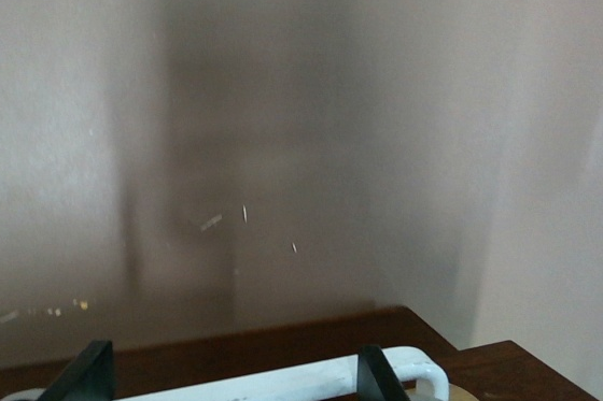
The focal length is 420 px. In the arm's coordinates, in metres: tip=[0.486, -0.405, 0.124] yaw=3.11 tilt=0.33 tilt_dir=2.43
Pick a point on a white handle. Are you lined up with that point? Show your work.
White handle: at (270, 398)
Spot straight below the gripper: (197, 234)
Error right in the picture ≈ 0.010 m
Error up in the picture ≈ -0.014 m
Picture right, in the arm's axes = (cos(yaw), sin(yaw)) = (cos(3.11), sin(3.11)) = (-1.000, 0.032)
Picture up, in the arm's axes = (-sin(yaw), cos(yaw)) = (-0.032, -1.000)
Move = error right * picture right + error up * picture up = 0.010 * (-1.000, 0.032) + (-0.014) * (-0.032, -1.000) = (-0.010, 0.014) m
Target = tip + move = (0.486, -0.405) + (-0.010, 0.014) = (0.476, -0.391) m
Length of the move = sqrt((-0.010)^2 + 0.014^2) = 0.017 m
Lined up (within 0.02 m)? 0.017 < 0.02, so yes
